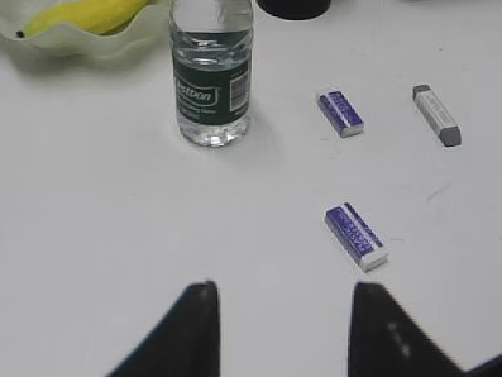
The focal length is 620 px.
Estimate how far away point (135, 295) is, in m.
0.395
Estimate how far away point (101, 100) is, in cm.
51.8
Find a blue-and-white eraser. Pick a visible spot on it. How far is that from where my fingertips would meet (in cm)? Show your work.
Where the fingertips would meet: pixel (280, 324), depth ≈ 12.0 cm
Blue-and-white eraser: pixel (343, 220), depth ≈ 43.2 cm
Forward = object depth - fingertip depth = 43.2 - 12.0 = 31.2 cm
Right of the fingertips ≈ 4.9 cm
Down from the fingertips ≈ 1.0 cm
Straight-line distance = √(forward² + right² + down²) = √(31.2² + 4.9² + 1.0²) = 31.6 cm
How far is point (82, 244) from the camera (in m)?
0.420
